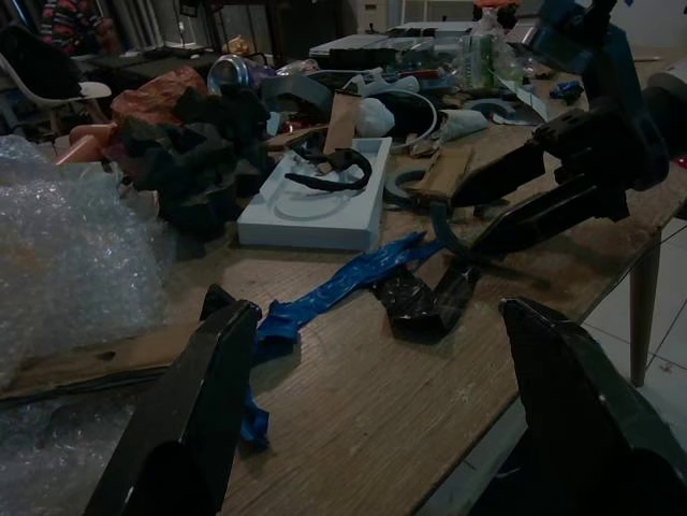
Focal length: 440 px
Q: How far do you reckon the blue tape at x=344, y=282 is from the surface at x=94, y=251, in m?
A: 0.151 metres
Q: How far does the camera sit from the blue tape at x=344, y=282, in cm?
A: 29.8 centimetres
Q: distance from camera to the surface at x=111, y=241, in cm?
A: 25.1 centimetres
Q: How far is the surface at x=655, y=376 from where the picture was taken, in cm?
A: 107.2 centimetres
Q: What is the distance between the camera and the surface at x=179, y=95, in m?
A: 0.479 metres
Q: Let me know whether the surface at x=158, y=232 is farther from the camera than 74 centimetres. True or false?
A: false
